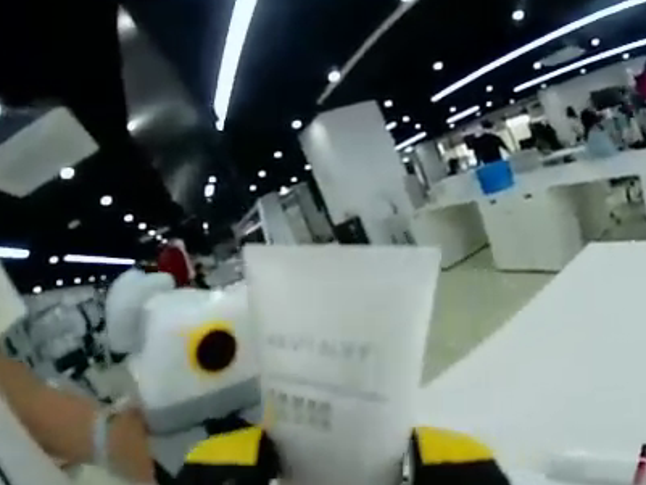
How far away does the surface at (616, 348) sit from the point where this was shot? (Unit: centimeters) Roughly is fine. ~38 centimeters.
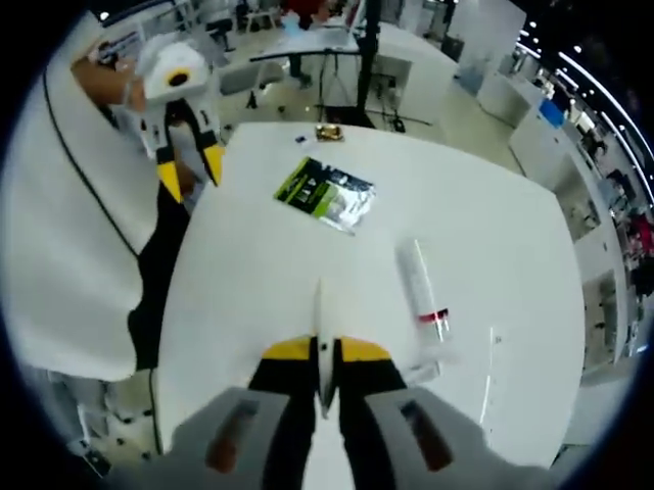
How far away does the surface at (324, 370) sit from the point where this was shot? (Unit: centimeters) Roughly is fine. ~8 centimeters.
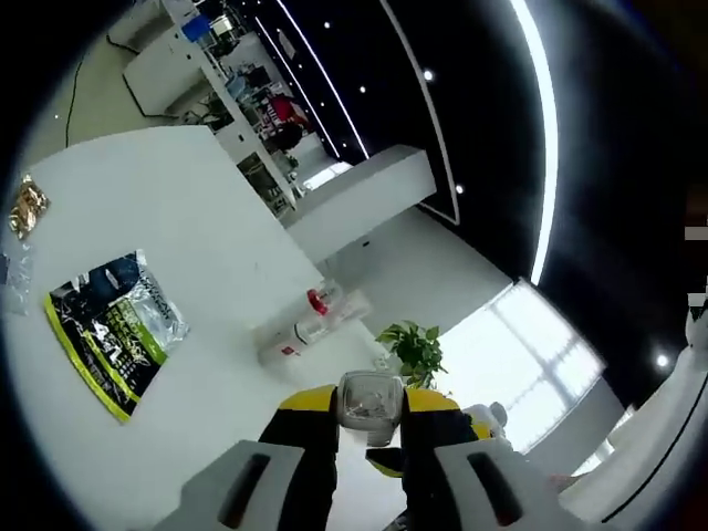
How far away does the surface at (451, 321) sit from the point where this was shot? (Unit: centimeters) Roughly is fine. ~259 centimeters.
